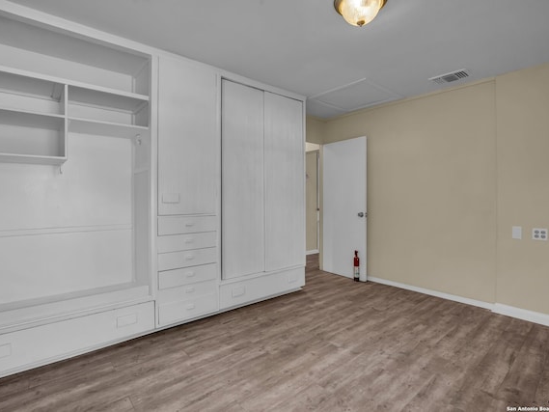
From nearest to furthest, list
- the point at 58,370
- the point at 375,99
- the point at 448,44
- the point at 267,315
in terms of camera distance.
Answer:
the point at 58,370 → the point at 448,44 → the point at 267,315 → the point at 375,99

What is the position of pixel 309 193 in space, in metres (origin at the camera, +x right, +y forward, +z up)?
(0.79, 6.57, 0.28)

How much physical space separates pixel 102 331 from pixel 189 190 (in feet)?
4.44

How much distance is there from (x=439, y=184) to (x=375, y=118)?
134 cm

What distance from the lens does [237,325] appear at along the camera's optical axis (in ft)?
9.33

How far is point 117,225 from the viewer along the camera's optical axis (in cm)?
285

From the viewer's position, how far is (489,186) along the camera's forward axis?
126 inches

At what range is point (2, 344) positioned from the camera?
1.98 metres

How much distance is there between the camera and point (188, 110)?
9.27ft

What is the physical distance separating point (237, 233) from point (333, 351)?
1512mm

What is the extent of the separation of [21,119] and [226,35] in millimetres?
1721

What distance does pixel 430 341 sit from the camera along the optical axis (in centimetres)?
249

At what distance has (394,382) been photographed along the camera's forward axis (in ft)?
6.35

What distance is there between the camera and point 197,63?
289cm

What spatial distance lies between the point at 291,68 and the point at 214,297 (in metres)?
2.50

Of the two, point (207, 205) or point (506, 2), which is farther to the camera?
point (207, 205)

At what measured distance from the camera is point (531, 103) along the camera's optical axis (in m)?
2.90

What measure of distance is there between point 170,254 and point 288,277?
157cm

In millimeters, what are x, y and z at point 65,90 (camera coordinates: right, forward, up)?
(-1584, 2246, 877)

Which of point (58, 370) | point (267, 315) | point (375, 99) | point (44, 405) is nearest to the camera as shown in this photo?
point (44, 405)

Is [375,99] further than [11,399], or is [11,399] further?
[375,99]

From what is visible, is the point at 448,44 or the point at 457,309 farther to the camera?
the point at 457,309

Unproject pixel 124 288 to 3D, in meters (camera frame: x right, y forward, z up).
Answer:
(-1.30, 2.58, -0.72)
